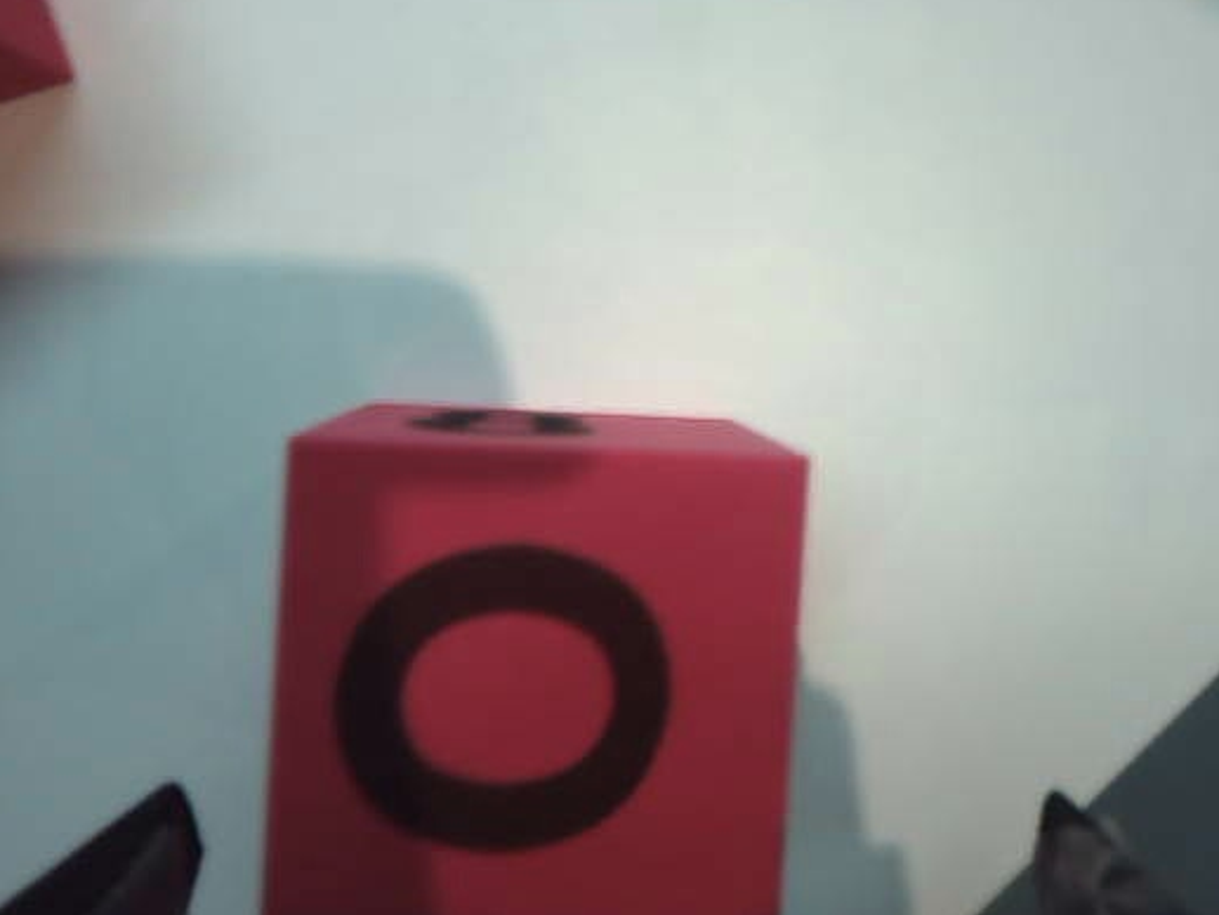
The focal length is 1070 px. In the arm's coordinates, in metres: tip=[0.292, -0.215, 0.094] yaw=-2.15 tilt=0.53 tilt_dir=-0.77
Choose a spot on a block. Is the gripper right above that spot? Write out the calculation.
Block: pixel (536, 633)
Where the gripper would land: (609, 791)
Error right in the picture ≈ -0.008 m
Error up in the picture ≈ 0.015 m
Picture right, in the arm's axes = (cos(yaw), sin(yaw)) = (cos(-2.15), sin(-2.15)) = (-0.547, -0.837)
Picture up, in the arm's axes = (-sin(yaw), cos(yaw)) = (0.837, -0.547)
Move = error right × picture right + error up × picture up = -0.008 × (-0.547, -0.837) + 0.015 × (0.837, -0.547) = (0.017, -0.002) m
New position = tip + move = (0.292, -0.215) + (0.017, -0.002) = (0.309, -0.217) m
Distance to move = √(0.017² + (-0.002)²) = 0.017 m
Lined up (within 0.02 m)? 0.017 < 0.02, so yes
